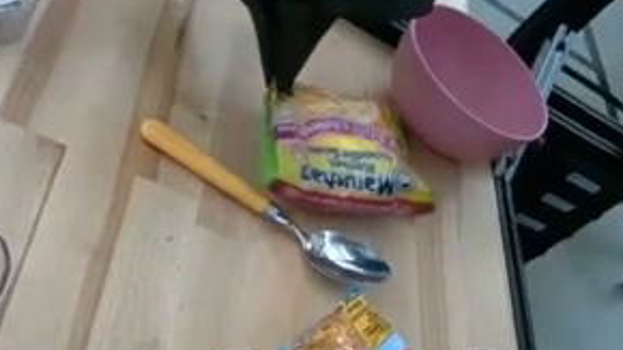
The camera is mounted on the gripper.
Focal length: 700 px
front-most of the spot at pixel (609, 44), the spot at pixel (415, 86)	the spot at pixel (415, 86)
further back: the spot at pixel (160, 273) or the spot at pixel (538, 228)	the spot at pixel (538, 228)
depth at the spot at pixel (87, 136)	433 mm
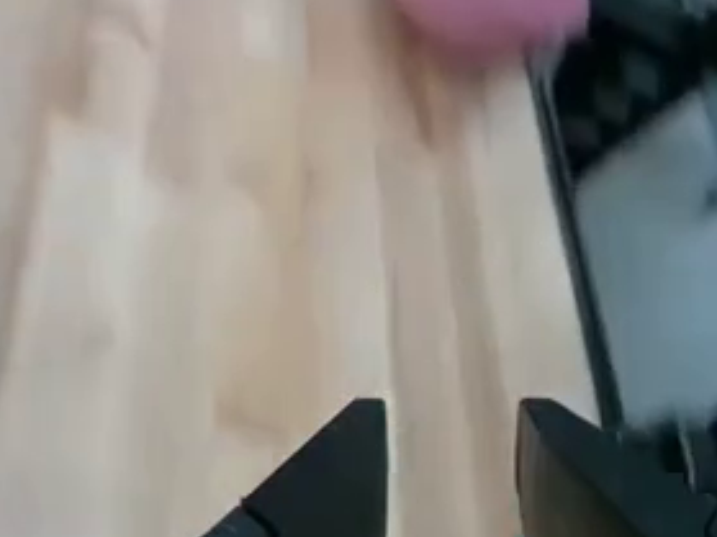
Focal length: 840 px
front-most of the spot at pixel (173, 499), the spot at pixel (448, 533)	the spot at pixel (173, 499)
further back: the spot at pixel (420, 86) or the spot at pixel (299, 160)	the spot at pixel (420, 86)
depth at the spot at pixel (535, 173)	572 mm
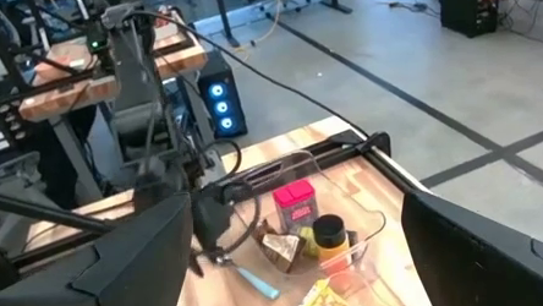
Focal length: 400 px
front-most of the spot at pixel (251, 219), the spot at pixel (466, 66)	the spot at pixel (251, 219)
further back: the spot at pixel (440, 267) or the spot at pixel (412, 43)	the spot at pixel (412, 43)
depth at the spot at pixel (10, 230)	2044 mm
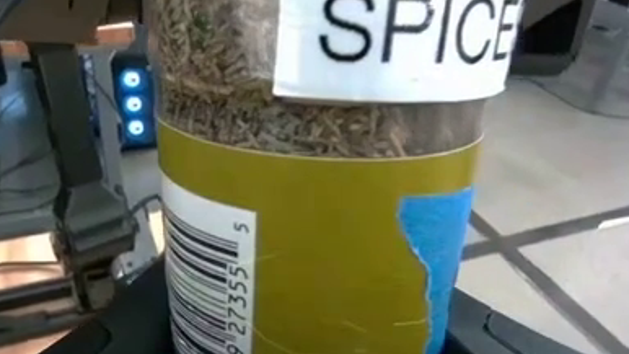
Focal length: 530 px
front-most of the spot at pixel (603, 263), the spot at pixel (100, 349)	the spot at pixel (100, 349)
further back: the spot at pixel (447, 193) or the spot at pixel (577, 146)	the spot at pixel (577, 146)
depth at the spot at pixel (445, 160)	63 mm
